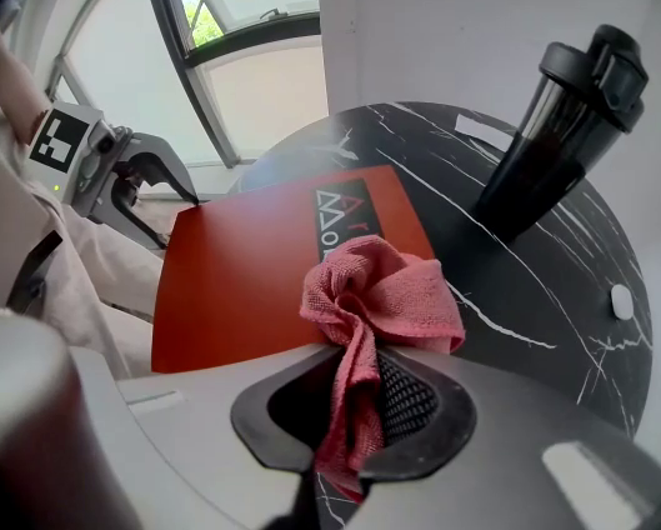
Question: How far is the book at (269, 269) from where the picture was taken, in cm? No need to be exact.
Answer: 14 cm

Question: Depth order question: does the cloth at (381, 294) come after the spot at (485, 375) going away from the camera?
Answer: yep

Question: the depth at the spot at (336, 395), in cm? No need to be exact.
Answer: 9 cm

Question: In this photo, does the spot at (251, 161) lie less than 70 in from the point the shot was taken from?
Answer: yep

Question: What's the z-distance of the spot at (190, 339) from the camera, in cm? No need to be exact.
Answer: 13 cm

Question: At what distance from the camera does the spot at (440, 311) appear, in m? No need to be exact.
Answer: 0.09 m

